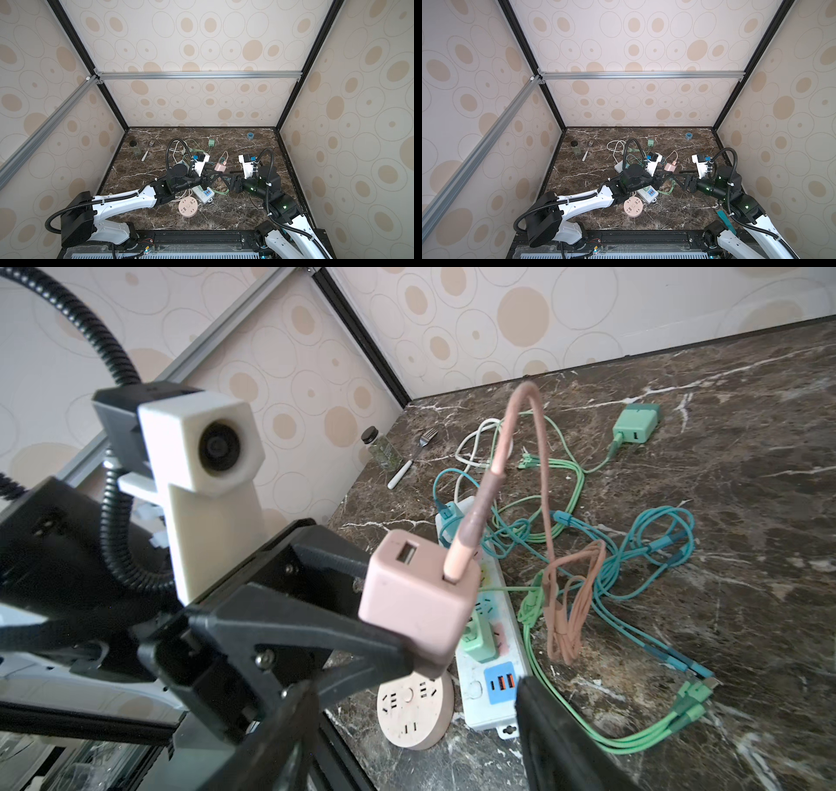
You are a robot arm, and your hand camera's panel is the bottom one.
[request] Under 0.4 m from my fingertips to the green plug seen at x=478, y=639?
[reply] yes
